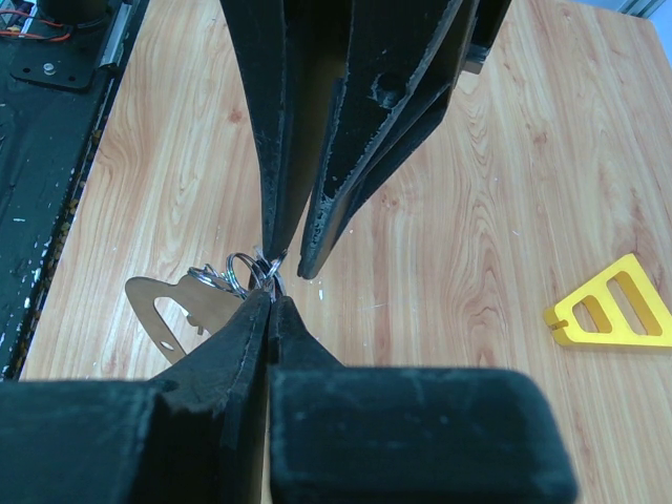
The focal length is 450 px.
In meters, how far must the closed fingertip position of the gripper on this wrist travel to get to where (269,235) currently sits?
0.023

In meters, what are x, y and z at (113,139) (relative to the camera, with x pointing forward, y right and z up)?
(0.391, -0.203, 0.103)

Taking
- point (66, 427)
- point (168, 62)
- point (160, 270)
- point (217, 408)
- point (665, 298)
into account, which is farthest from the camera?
point (665, 298)

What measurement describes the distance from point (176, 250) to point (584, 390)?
37.4 centimetres

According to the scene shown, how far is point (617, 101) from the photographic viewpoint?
623mm

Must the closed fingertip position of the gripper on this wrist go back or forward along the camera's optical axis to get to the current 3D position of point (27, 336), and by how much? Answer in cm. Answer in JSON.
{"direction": "forward", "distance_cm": 15.9}

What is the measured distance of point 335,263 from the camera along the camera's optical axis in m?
0.401

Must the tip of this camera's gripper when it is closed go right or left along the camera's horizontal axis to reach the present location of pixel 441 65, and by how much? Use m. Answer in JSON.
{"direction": "right", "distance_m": 0.051}

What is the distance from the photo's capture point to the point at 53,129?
0.375 m

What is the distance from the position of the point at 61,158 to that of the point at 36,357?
0.173 metres

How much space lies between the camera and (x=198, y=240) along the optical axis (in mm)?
373

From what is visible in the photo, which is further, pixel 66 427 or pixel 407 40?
pixel 407 40

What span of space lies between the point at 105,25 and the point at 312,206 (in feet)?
1.415

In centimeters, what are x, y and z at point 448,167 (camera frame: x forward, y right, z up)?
(48.8, 11.7, 8.9)

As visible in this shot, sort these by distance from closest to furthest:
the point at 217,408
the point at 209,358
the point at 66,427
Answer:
the point at 66,427
the point at 217,408
the point at 209,358

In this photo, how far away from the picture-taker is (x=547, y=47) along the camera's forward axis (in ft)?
2.080

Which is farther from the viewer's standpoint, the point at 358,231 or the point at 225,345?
the point at 358,231

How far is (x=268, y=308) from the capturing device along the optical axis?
131 millimetres

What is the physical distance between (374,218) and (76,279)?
26.3 centimetres

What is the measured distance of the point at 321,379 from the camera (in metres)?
0.034

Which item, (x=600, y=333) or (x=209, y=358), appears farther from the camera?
(x=600, y=333)

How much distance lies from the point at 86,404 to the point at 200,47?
50.8cm

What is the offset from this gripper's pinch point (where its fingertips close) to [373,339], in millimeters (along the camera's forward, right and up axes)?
(232, 51, -56)

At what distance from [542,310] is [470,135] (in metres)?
0.204

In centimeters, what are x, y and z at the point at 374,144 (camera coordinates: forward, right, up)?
(11.8, 1.0, 2.8)

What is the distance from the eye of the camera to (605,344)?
1.412ft

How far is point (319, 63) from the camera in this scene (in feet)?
0.384
